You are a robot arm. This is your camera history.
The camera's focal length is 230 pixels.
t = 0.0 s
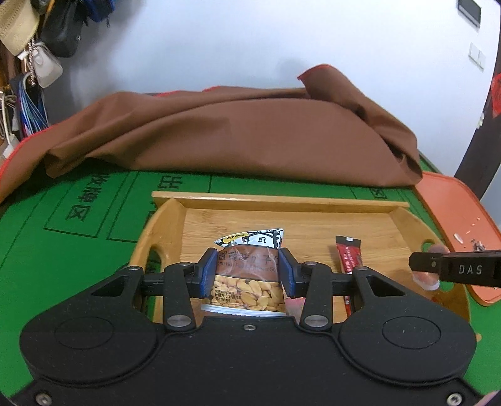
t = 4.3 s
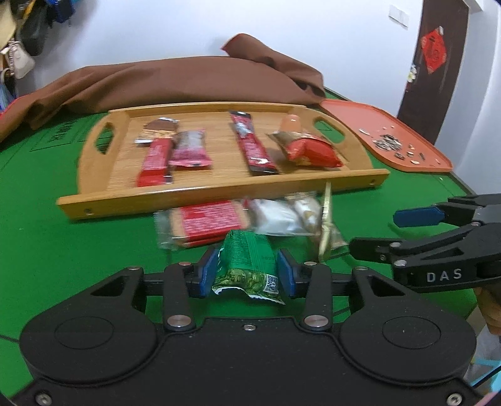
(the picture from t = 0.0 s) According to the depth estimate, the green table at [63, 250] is 209mm from the camera.
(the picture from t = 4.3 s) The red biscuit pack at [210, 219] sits 192mm from the camera.
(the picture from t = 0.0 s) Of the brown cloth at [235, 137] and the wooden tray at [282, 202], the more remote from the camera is the brown cloth.
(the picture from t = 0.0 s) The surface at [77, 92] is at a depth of 712mm.
